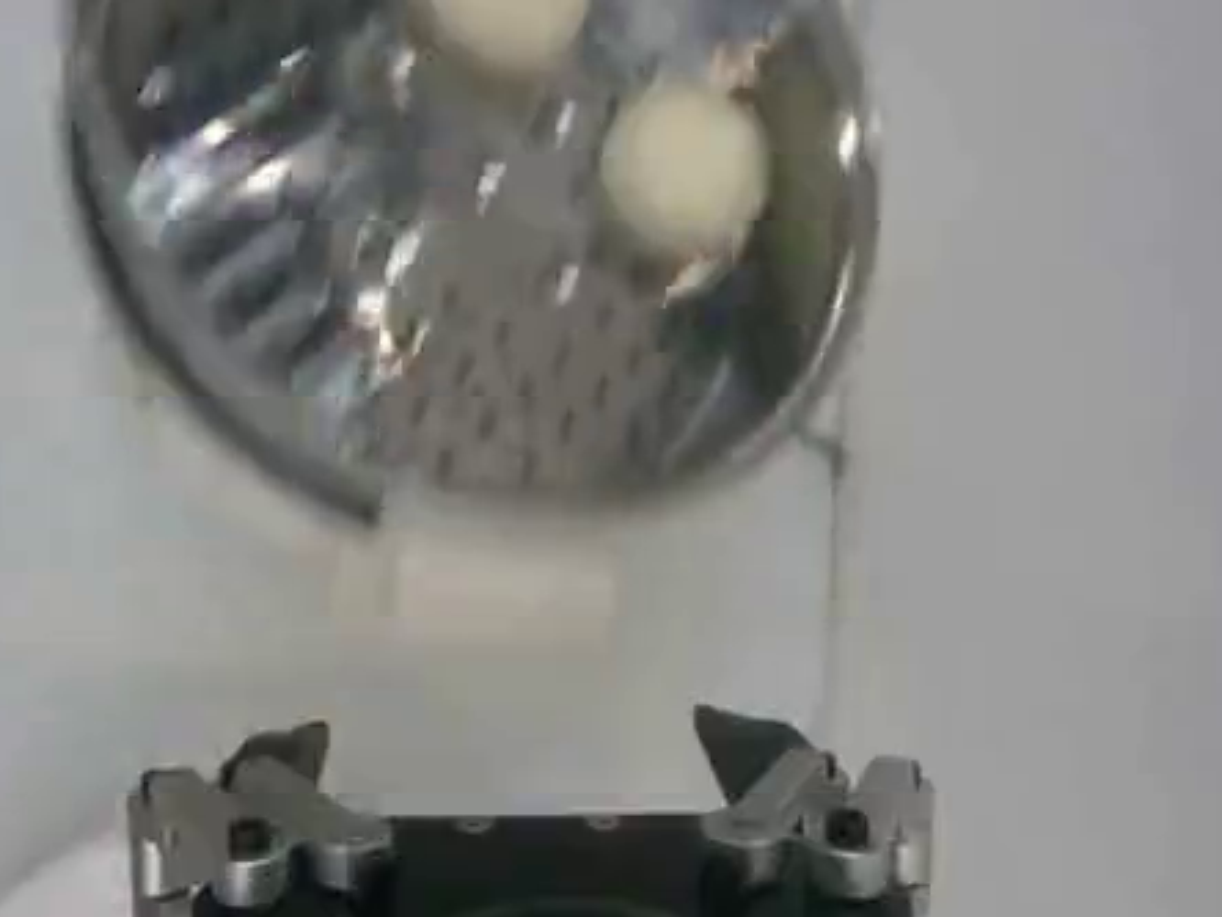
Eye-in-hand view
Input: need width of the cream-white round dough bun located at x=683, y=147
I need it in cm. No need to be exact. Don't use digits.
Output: seven centimetres
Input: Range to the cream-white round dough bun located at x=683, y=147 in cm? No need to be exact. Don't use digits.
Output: thirty-seven centimetres
